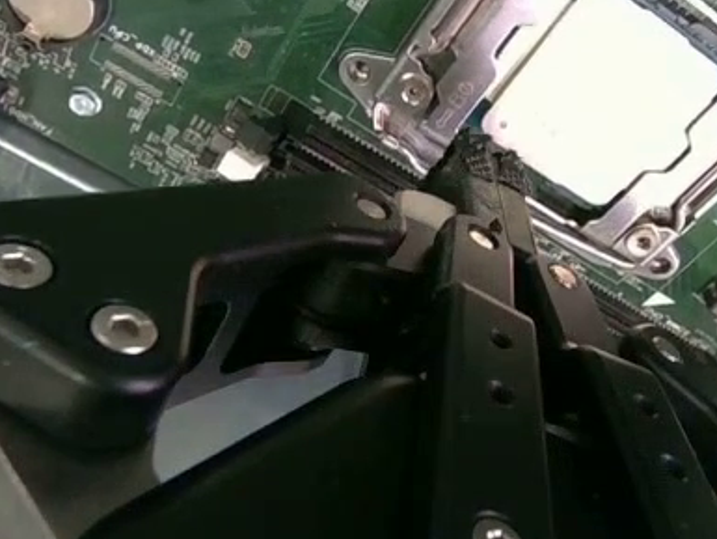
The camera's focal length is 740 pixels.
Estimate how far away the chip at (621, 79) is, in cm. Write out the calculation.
Real size: about 4.3 cm
Opposite edges: (548, 178), (664, 23)
Apparent size = sqrt((664 - 548)^2 + (178 - 23)^2) = 194 px
Depth = focal length * real size / apparent size = 740 * 4.3 / 194 = 16.4 cm
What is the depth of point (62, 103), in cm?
18.3
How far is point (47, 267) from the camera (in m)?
0.073
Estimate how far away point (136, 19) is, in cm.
16.9
